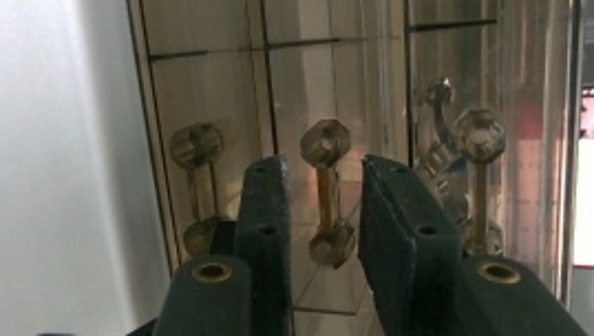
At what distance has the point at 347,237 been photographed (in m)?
0.11

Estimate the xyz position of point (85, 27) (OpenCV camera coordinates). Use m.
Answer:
(-0.050, -0.033, 0.112)

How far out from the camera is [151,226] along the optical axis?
122 mm

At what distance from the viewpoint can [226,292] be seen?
6.5 centimetres

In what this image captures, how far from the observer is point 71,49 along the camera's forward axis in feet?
0.35

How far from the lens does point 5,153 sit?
9.2 centimetres

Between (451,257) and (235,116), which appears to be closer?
(451,257)

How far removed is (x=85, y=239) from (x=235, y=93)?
1.95 inches

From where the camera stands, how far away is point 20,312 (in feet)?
0.32

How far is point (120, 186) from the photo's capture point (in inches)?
4.86

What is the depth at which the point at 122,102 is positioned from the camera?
0.405ft

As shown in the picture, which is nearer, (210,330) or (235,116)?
(210,330)

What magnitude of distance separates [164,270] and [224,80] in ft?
0.18

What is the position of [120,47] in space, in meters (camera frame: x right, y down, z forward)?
(-0.043, -0.029, 0.114)

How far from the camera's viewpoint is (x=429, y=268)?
76 millimetres

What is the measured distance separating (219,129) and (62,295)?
0.168ft

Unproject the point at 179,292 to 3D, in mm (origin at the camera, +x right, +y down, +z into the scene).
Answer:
(-16, 17, 65)

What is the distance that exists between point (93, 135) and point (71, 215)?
2.0 cm

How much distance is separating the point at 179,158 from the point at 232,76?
0.02 m

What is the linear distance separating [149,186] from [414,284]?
7.1 cm

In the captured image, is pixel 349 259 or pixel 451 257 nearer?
pixel 451 257
